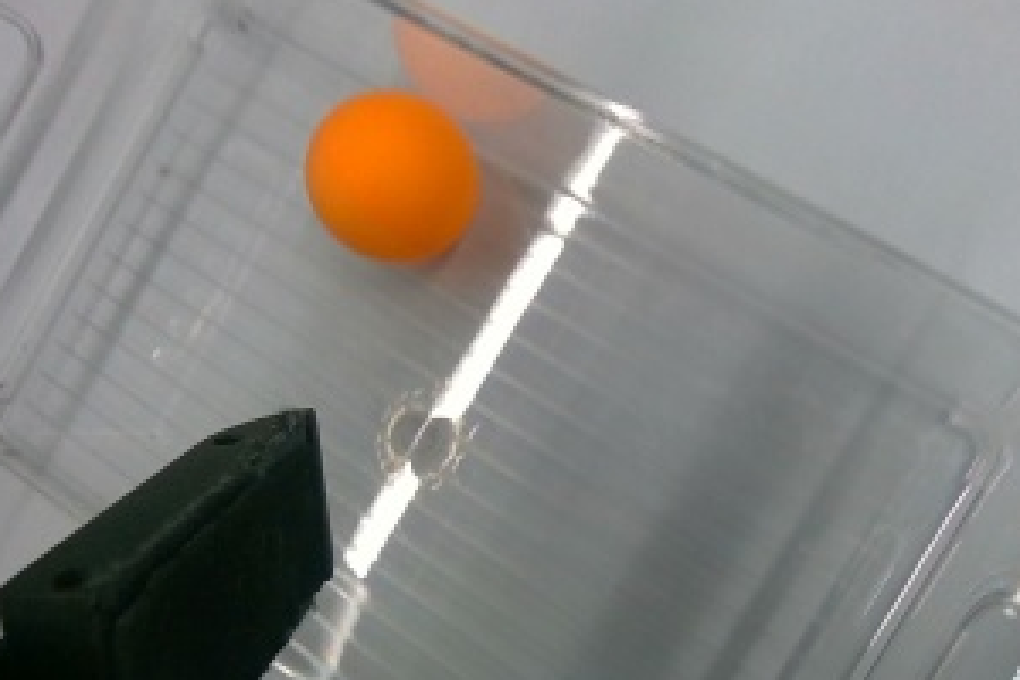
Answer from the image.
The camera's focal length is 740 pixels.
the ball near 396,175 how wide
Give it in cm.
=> About 4.1cm
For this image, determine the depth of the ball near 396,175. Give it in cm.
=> About 16.6cm
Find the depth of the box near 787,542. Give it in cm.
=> About 18.7cm
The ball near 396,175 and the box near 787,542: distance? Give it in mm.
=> About 129mm
